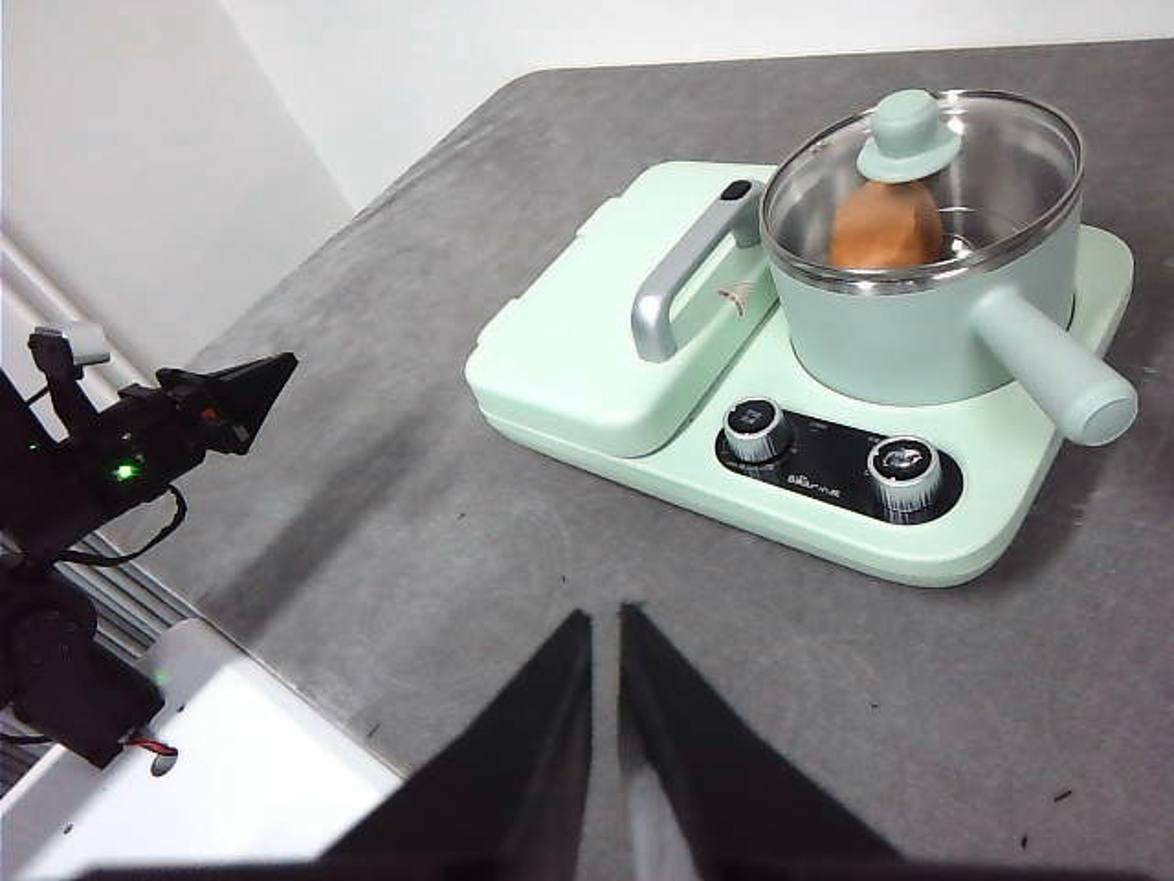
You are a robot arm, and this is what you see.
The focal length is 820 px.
Claim one says the matt mint-green knob is the smaller object; claim two says the lid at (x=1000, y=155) is the smaller object. Which is wrong, claim one or claim two?
claim two

To approach the lid, should a gripper at the image's centre head right or left in the picture?
right

Pushing it away from the image centre, which direction does the matt mint-green knob go: left or right?
right

The left gripper takes the lid and the right gripper takes the matt mint-green knob, both held across their width. Which gripper is opened further, left arm or right arm?
left arm

